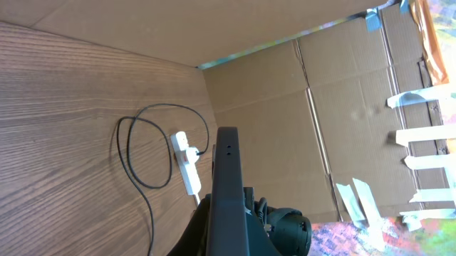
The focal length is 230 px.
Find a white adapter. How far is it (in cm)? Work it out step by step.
Position in the image: (187, 156)
Endpoints: (180, 131), (198, 190)
Apparent size = √((198 - 180)² + (190 - 131)²) = 62 px
Real size ≈ 20.6 cm
Distance = focal length × real size / apparent size = 230 × 20.6 / 62 = 76.4 cm
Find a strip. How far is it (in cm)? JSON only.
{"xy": [442, 131], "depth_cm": 85.2}
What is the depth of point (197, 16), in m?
0.558
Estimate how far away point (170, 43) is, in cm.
67.5
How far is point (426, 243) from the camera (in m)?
0.936
